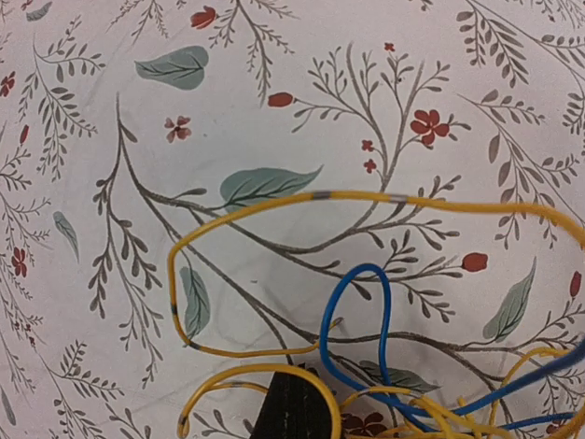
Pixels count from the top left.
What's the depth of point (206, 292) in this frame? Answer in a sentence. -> The depth of point (206, 292) is 4.0 inches.
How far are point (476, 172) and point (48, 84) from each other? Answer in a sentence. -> Point (476, 172) and point (48, 84) are 7.5 inches apart.
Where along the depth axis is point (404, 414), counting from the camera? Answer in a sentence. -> In camera coordinates, point (404, 414) has a depth of 3.6 inches.
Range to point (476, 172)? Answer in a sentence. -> From the viewpoint of this photo, point (476, 172) is 3.7 inches away.
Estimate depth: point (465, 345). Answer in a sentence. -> The distance between the camera and point (465, 345) comes out to 3.6 inches.
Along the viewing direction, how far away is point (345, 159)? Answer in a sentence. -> The camera sees point (345, 159) at a depth of 3.9 inches.
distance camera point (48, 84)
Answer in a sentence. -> The distance between the camera and point (48, 84) comes out to 4.5 inches.
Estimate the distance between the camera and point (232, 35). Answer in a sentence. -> The camera sees point (232, 35) at a depth of 4.2 inches.
